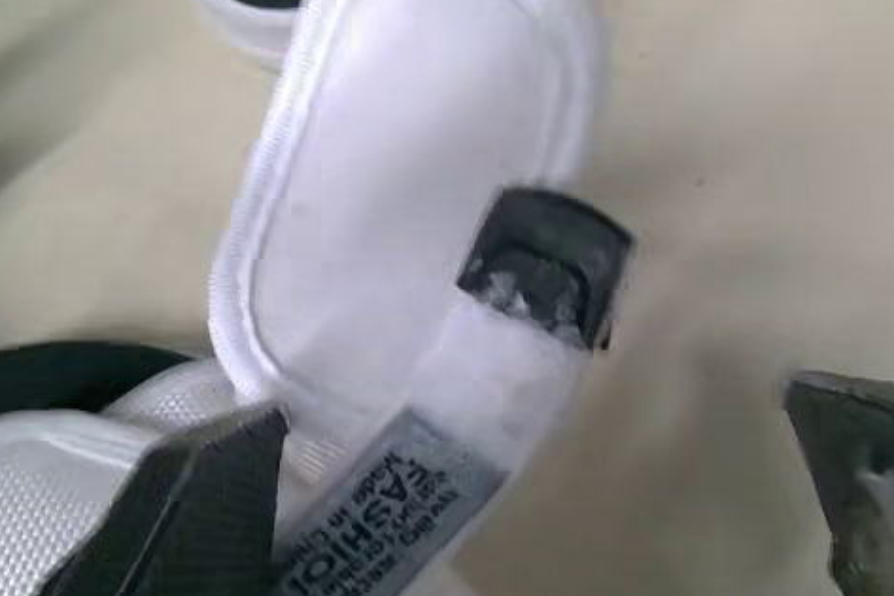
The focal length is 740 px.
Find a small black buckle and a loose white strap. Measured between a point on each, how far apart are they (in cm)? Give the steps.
Small black buckle: pixel (549, 267), depth ≈ 8.9 cm
Loose white strap: pixel (507, 377), depth ≈ 8.6 cm
Gap across the image ≈ 1.4 cm
Depth gap = 8.9 - 8.6 = 0.3 cm
Total distance = √(gap across the image² + depth gap²) = √(1.4² + 0.3²) = 1.4 cm
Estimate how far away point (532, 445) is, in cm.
8.4
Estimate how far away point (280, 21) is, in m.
0.17
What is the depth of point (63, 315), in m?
0.17
